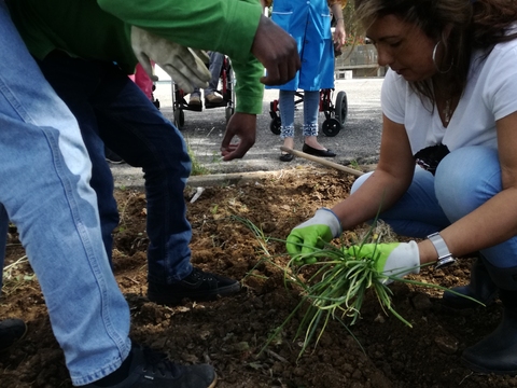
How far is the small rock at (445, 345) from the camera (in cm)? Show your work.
Edges: (434, 341), (458, 341)
True size ≈ 7.6 cm
Size in pixels = 458 - 434 = 24 px
Focal length ≈ 560 px
Distance = focal length * true size / size in pixels = 560 * 7.6 / 24 = 177.3 cm
